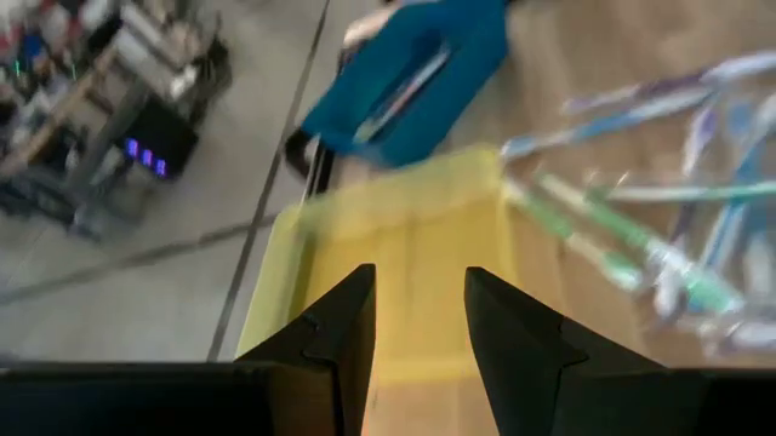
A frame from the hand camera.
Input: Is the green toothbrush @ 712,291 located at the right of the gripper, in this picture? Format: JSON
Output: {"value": true}
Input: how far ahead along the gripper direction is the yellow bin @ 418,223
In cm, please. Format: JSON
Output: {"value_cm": 31.4}
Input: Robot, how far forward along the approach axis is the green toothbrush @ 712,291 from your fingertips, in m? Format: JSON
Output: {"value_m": 0.124}
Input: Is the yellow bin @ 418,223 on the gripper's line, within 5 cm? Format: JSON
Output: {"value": false}
